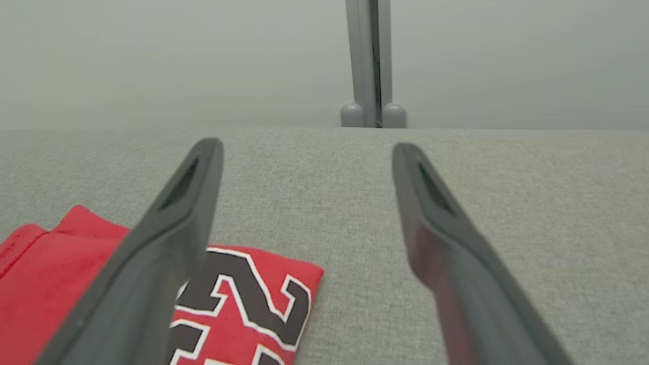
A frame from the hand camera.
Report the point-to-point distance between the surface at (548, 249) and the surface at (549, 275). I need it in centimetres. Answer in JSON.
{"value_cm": 2}
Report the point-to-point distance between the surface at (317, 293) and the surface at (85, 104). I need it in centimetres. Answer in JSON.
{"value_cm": 80}
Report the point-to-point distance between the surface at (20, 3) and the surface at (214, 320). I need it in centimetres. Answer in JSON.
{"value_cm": 82}
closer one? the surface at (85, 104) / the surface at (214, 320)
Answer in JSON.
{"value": "surface at (214, 320)"}
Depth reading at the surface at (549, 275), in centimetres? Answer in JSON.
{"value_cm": 26}
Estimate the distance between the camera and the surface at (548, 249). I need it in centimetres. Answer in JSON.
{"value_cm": 28}
